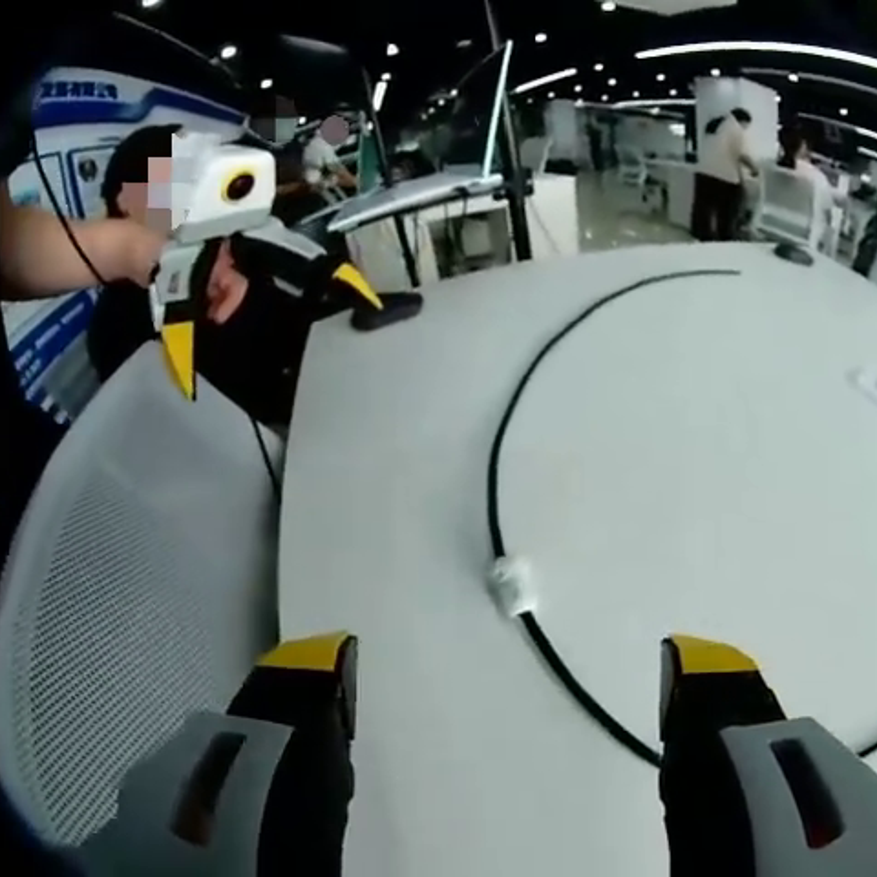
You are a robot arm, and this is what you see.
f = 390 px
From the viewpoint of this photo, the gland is 19 centimeters away.
